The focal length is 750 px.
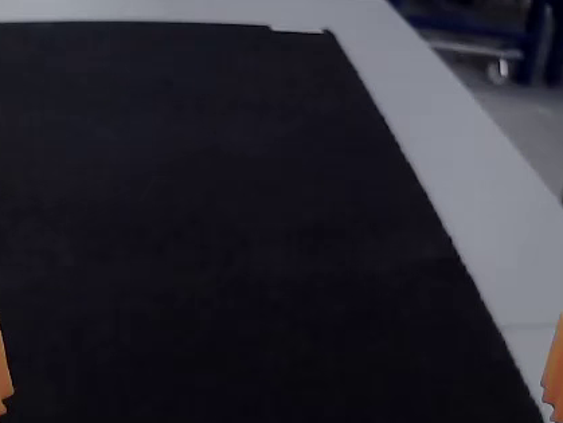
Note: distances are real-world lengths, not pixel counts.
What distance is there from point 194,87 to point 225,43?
0.516 ft

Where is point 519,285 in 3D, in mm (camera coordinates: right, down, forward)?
(159, 49, 472)

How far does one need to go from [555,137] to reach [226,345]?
260.6cm

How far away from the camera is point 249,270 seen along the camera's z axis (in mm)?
455

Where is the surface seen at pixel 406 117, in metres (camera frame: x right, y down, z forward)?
(0.121, -0.091, 0.708)

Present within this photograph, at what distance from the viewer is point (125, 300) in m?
0.416

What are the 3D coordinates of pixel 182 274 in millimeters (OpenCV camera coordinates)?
(-60, 38, 444)

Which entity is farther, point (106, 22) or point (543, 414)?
point (106, 22)

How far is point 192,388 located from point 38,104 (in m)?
0.389

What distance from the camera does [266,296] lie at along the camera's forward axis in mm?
435

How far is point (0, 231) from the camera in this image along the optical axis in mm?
462

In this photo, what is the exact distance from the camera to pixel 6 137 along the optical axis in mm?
584

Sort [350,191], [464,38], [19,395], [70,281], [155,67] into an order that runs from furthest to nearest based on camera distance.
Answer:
1. [464,38]
2. [155,67]
3. [350,191]
4. [70,281]
5. [19,395]

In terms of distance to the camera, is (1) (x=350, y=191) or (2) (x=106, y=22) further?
(2) (x=106, y=22)

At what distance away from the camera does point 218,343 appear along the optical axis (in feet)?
1.288

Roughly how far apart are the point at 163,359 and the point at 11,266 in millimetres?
125

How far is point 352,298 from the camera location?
1.444 ft

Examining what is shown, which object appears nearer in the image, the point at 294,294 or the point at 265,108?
the point at 294,294

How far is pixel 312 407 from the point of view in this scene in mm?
357

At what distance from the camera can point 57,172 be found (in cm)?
53.8

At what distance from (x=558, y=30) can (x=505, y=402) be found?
128.09 inches

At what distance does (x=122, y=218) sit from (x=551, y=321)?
0.291 m

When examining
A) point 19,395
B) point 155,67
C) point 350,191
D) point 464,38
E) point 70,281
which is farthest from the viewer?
point 464,38
